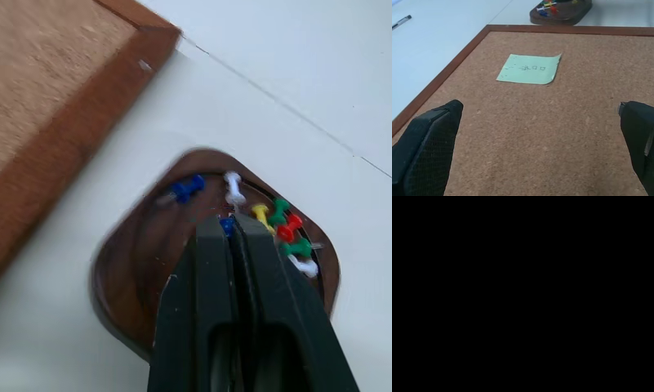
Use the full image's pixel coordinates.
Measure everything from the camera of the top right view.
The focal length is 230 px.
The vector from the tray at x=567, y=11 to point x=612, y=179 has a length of 27.4 cm.
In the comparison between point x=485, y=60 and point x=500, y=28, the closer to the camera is point x=485, y=60.
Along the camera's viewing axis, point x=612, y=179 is 16.7 cm out.
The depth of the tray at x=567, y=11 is 36.0 cm.
